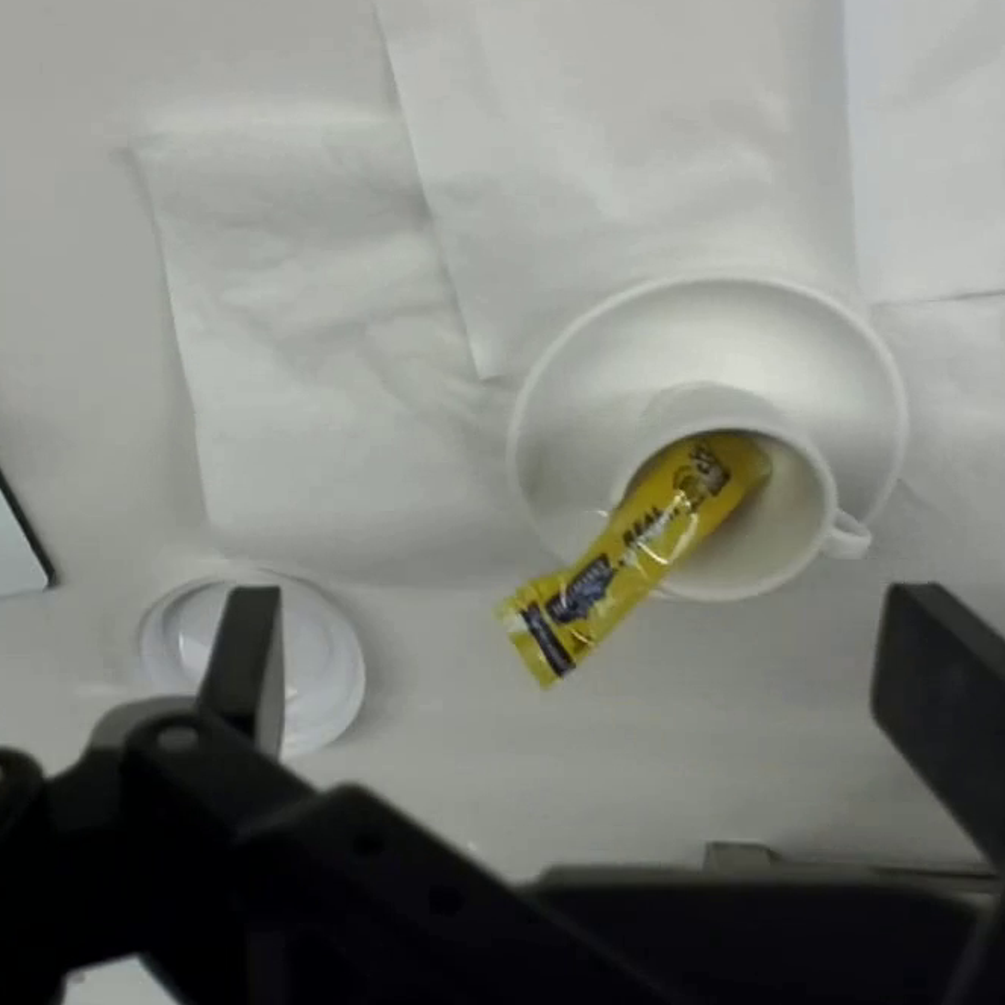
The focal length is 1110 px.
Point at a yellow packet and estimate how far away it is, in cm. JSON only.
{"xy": [613, 575], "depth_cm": 32.0}
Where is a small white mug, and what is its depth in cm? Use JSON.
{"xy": [772, 543], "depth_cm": 33.3}
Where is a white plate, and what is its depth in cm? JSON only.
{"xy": [763, 331], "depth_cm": 33.9}
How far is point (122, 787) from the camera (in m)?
0.11
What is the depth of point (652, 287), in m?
0.33
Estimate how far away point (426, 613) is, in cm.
42.8
